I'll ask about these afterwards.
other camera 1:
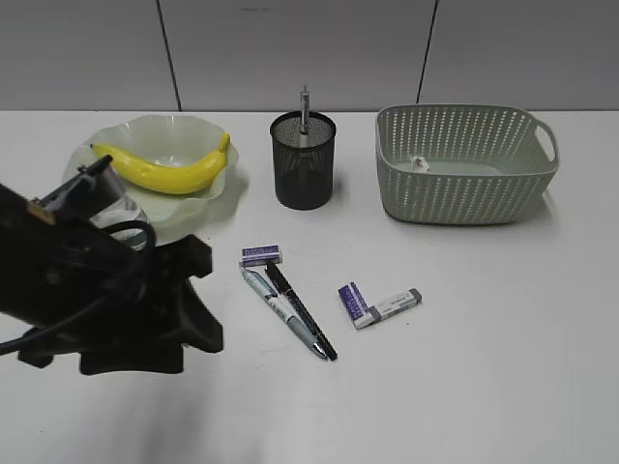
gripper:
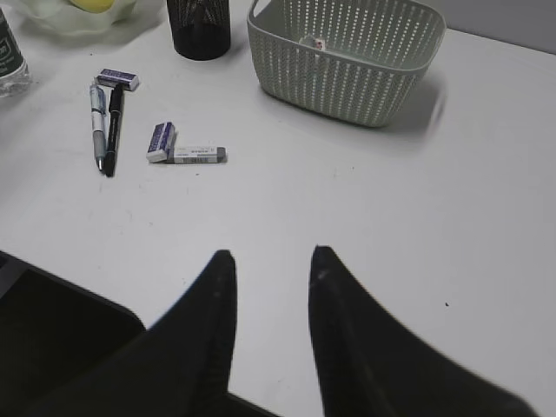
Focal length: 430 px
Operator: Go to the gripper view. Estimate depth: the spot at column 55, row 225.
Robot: 39.4 centimeters
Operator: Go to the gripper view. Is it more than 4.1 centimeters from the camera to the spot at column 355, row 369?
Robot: Yes
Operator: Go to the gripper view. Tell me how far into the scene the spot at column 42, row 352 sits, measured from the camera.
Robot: 101.6 centimeters
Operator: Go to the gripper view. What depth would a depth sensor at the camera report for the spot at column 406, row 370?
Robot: 6.6 centimeters
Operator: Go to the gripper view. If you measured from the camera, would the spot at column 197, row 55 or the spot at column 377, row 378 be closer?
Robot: The spot at column 377, row 378
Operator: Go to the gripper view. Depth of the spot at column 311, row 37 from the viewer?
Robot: 56.5 centimeters
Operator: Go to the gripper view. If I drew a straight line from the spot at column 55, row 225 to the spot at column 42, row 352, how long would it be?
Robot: 79.7 centimeters
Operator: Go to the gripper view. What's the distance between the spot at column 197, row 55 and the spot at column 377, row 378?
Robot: 54.6 centimeters
